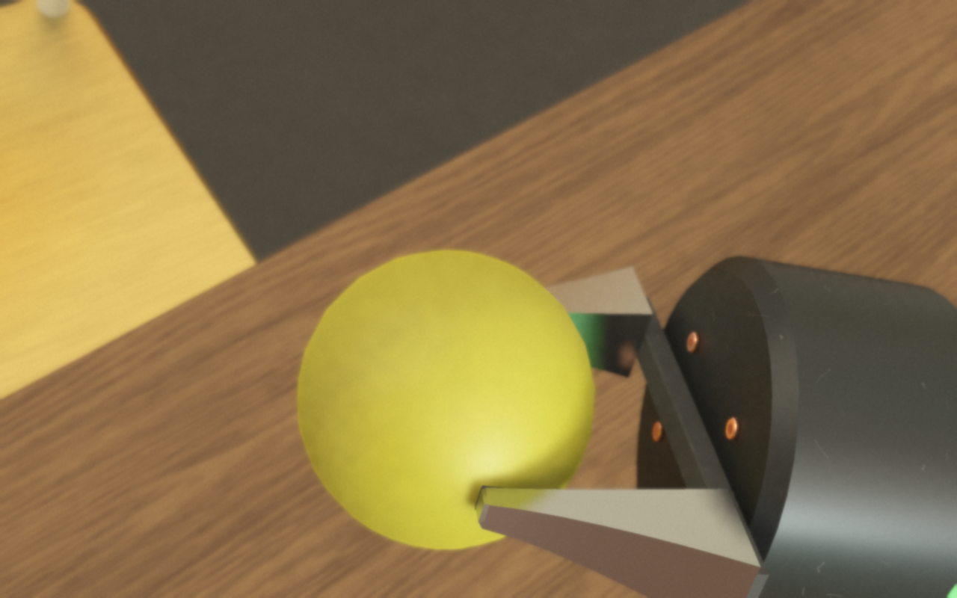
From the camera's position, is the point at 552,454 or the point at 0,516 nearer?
the point at 552,454

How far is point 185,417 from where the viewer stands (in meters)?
0.563

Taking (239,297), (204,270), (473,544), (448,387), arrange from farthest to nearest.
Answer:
(204,270) > (239,297) > (473,544) > (448,387)

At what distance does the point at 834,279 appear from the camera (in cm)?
30.9

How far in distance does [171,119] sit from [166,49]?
0.117 metres

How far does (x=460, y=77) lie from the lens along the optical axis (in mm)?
1930

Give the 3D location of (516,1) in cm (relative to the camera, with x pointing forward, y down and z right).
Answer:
(203.3, -44.8, 5.7)

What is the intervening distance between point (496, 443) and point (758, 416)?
0.190 feet

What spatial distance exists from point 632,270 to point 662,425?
0.146 feet

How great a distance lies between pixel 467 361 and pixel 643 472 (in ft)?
0.304

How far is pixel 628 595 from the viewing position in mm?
571

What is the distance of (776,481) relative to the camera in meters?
0.280

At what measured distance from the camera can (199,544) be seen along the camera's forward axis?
0.537 meters

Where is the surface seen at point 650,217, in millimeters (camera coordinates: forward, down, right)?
(678, -41, 86)

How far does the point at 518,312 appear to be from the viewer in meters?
0.283

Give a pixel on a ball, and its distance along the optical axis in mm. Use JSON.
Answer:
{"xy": [442, 395], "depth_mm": 271}

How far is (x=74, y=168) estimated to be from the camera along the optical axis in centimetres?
116.1

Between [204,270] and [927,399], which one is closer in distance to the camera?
[927,399]
